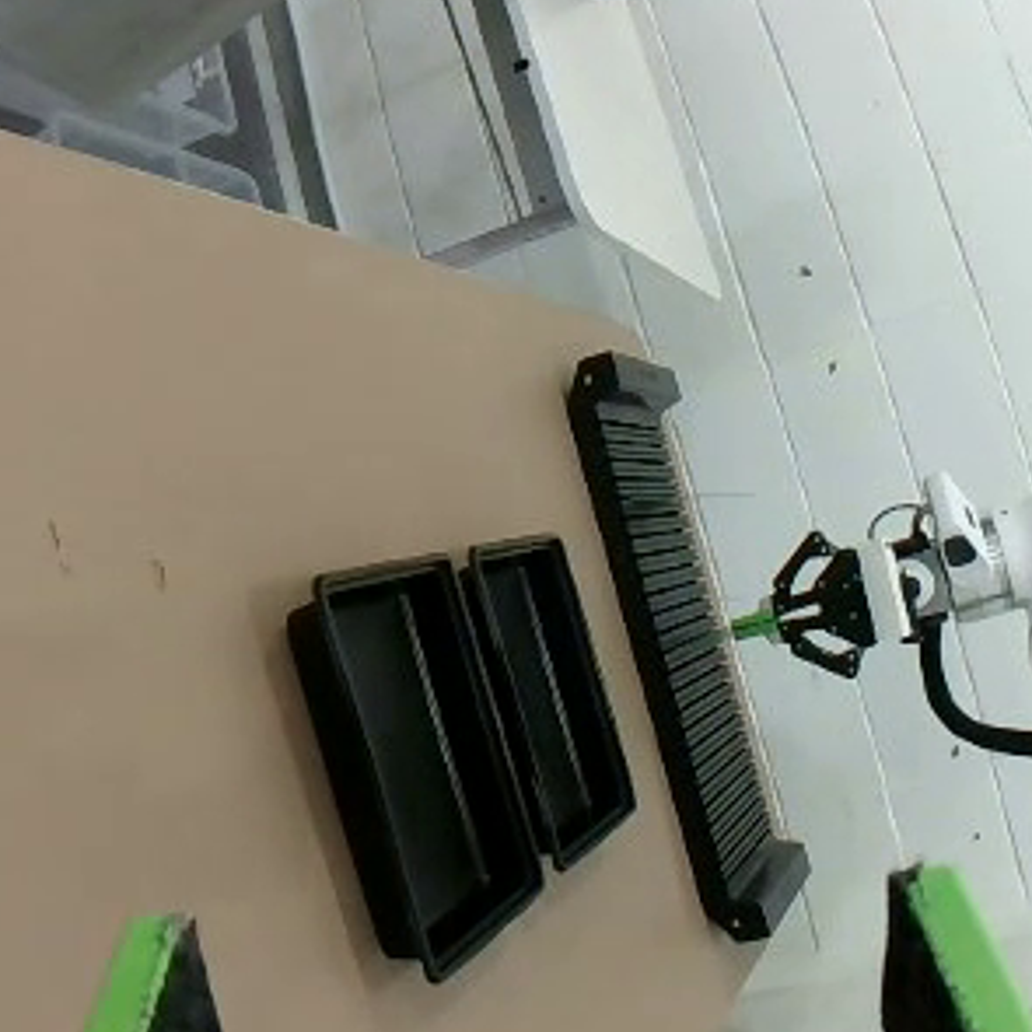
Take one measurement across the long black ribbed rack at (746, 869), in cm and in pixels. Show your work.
Actual size ≈ 48.0 cm
Edge pixels: (609, 353), (768, 933)
Size in the image = √((768 - 609)² + (933 - 353)²) = 601 px
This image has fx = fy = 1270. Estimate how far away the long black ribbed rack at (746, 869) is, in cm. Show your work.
Distance from the camera = focal length · actual size / size in the image = 1270 · 48.0 / 601 = 101.4 cm
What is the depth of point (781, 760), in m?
2.16
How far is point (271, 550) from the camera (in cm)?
56.7
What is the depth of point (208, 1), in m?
1.18
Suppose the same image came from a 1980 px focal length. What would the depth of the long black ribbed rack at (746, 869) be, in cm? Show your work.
Distance from the camera = focal length · actual size / size in the image = 1980 · 48.0 / 601 = 158.1 cm
